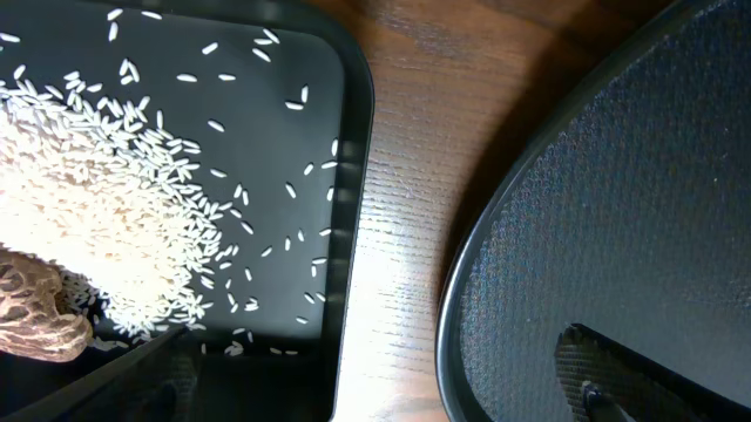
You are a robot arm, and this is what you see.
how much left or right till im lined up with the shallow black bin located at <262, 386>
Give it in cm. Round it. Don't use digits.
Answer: Six centimetres to the left.
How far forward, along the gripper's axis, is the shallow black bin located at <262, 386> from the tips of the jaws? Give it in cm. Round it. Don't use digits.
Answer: Seven centimetres.
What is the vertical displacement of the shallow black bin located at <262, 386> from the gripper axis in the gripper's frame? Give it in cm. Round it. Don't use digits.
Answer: Ten centimetres down.
